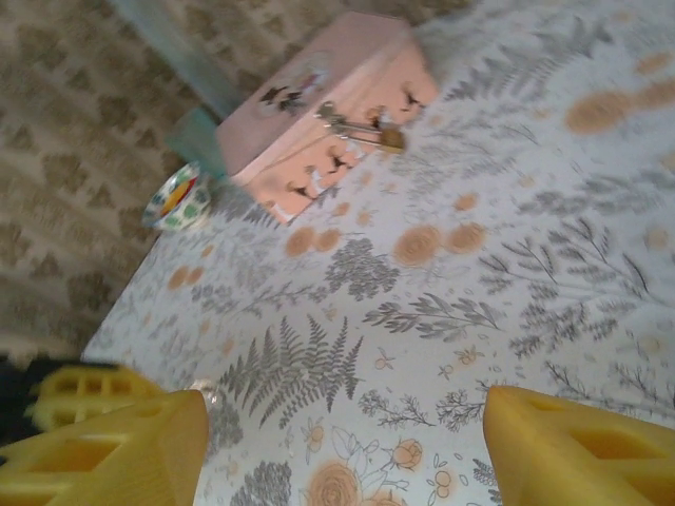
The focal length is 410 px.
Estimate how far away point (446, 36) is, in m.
0.528
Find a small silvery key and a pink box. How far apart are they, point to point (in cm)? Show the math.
Small silvery key: at (390, 141), depth ~ 42.7 cm
Pink box: at (364, 63), depth ~ 40.9 cm
Gap across the image ~ 7.9 cm
Depth gap = 42.7 - 40.9 = 1.8 cm
Distance = sqrt(gap across the image**2 + depth gap**2) = sqrt(7.9**2 + 1.8**2) = 8.1 cm
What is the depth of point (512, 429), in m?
0.080
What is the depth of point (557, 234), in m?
0.277
